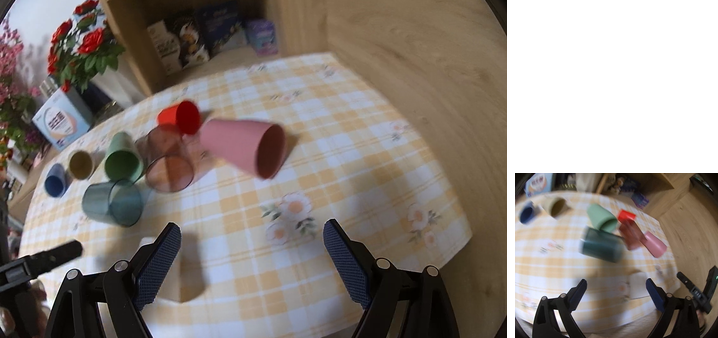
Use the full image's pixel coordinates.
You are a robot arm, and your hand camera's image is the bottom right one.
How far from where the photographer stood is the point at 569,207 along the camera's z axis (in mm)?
219

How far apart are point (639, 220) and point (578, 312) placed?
1.553 feet

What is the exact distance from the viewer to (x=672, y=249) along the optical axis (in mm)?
462

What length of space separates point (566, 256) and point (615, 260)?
0.399 feet

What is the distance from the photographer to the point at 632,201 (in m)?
0.570

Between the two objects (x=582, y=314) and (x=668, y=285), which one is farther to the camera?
(x=668, y=285)

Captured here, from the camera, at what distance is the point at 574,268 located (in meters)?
0.161

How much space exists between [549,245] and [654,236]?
1.166 feet

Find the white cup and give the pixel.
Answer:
(638,285)

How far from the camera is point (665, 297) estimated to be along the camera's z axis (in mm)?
62

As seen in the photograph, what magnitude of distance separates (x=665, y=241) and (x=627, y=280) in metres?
0.443

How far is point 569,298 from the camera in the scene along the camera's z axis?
62mm

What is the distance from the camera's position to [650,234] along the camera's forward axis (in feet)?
0.894

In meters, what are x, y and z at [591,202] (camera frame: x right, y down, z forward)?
(-0.112, -0.255, 0.284)

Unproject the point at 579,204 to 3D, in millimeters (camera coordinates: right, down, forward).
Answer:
(-150, -219, 245)

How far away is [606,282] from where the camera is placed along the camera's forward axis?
0.600 ft

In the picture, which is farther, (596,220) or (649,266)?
(649,266)

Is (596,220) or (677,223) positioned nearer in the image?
(596,220)
